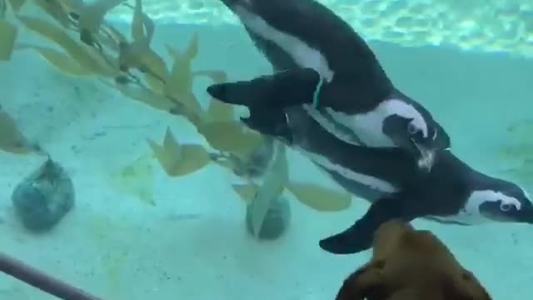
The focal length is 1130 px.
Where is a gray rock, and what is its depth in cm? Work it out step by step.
Position in the image: (43, 197)
Edge pixels: (26, 227), (62, 167)
Apparent size = sqrt((62 - 26)**2 + (227 - 167)**2) = 70 px
Real size ~ 13.4 cm
Depth = focal length * real size / apparent size = 1130 * 13.4 / 70 = 216.3 cm
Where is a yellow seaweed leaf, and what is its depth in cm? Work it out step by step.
Position in the image: (69, 46)
Edge pixels: (19, 15), (116, 76)
Apparent size = sqrt((116 - 19)**2 + (76 - 15)**2) = 115 px
Real size ~ 19.5 cm
Depth = focal length * real size / apparent size = 1130 * 19.5 / 115 = 191.6 cm
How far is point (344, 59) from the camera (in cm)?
140.1
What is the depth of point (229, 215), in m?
2.274
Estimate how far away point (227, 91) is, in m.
1.395
